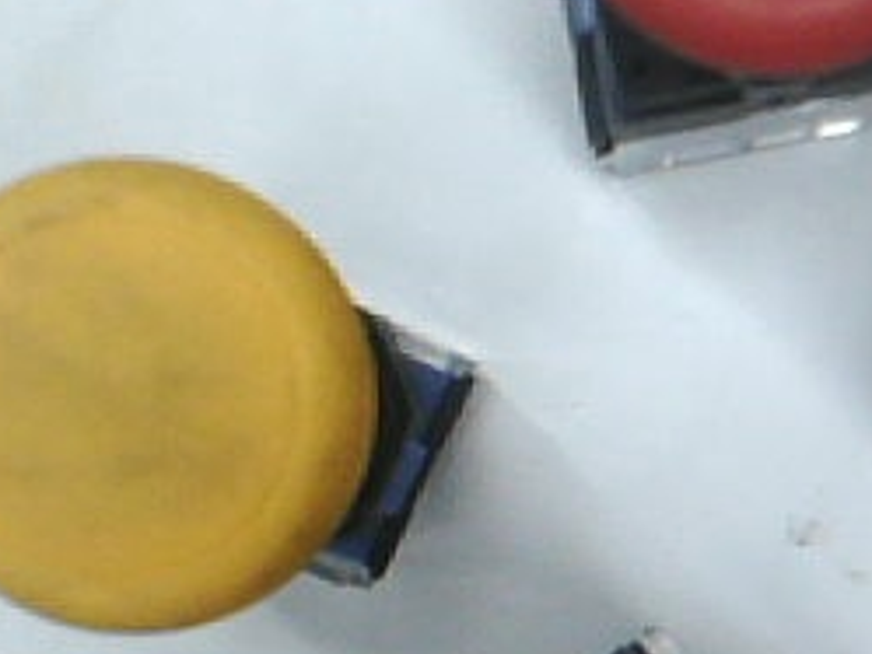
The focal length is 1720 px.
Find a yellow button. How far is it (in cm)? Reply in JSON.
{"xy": [134, 382], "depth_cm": 13.7}
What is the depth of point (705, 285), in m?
0.214
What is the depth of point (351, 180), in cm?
21.2
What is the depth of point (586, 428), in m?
0.214
